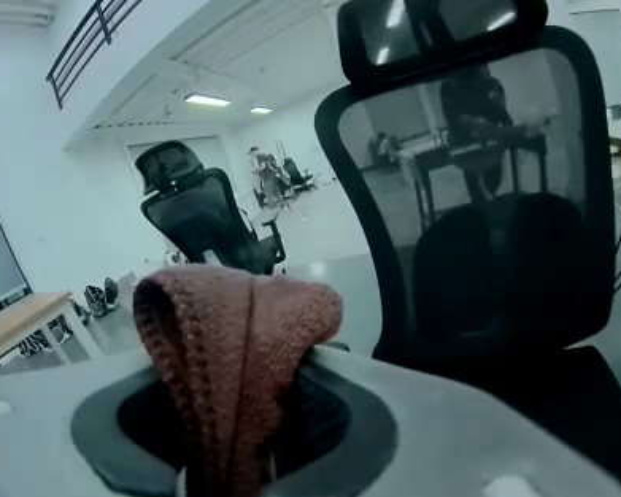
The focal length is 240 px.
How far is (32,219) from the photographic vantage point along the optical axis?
5.509 feet

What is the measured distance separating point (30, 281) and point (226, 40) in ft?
12.726

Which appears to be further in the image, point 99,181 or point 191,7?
point 99,181

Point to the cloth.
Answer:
[237, 324]

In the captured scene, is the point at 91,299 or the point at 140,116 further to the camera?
the point at 140,116

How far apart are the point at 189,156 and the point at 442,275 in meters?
0.969

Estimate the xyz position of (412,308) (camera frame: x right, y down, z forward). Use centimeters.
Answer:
(17.4, 10.2, 41.5)

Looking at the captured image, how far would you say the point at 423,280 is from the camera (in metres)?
0.399

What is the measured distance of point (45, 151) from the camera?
5.833ft

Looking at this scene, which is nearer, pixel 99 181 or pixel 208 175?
pixel 208 175

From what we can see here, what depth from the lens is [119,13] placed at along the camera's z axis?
1283mm

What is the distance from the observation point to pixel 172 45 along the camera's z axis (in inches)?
57.59

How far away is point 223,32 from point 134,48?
1054 mm

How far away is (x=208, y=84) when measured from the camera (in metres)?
3.029

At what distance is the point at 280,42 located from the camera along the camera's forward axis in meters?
2.655

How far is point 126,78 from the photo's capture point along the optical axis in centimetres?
155.0

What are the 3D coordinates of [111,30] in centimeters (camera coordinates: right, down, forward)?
(-198.4, -237.2, 136.4)

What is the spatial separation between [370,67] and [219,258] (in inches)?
39.73
